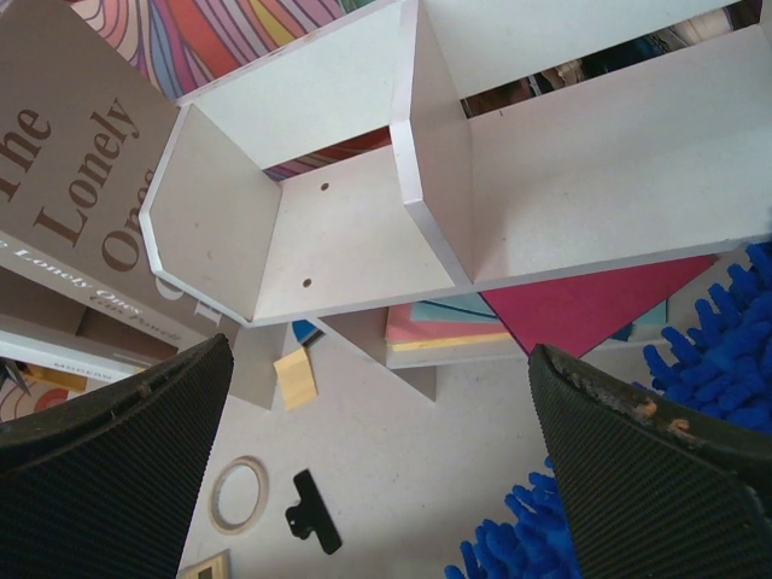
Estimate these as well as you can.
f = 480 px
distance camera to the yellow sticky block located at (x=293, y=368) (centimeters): 66
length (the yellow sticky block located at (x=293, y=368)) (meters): 0.07
